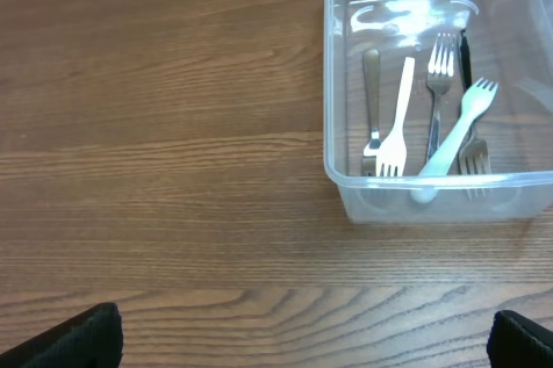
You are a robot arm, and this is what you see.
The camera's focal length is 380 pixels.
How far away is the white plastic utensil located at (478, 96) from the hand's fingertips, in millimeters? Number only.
339
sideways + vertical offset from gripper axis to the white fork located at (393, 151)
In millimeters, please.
81 to the right; 53 down
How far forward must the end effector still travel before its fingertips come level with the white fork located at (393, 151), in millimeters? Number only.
268
